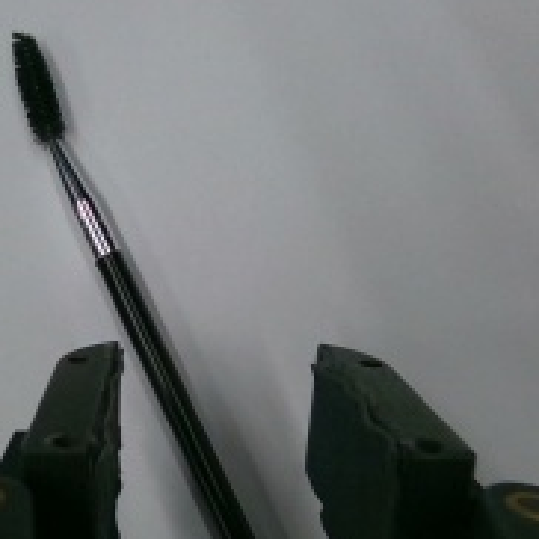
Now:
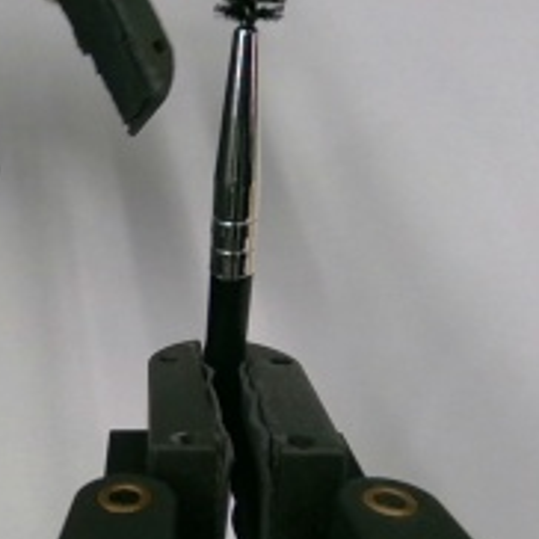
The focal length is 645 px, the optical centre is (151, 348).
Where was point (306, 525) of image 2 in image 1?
on the gripper
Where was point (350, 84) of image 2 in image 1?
out of view
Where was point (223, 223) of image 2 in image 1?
moved
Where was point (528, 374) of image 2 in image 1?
out of view
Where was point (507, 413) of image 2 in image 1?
out of view
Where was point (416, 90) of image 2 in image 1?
out of view
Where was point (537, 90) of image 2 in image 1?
out of view
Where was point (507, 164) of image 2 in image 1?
out of view
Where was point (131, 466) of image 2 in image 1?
on the gripper
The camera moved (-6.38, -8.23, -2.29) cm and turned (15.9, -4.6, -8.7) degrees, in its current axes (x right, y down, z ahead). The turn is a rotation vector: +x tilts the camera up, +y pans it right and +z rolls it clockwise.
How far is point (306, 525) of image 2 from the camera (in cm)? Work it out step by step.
Same point in image 1: it moves with the camera, so can't triangulate
Depth ≈ 7.8 cm
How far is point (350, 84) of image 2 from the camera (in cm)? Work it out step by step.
Same point in image 1: out of view, so can't triangulate
Depth ≈ 26.8 cm
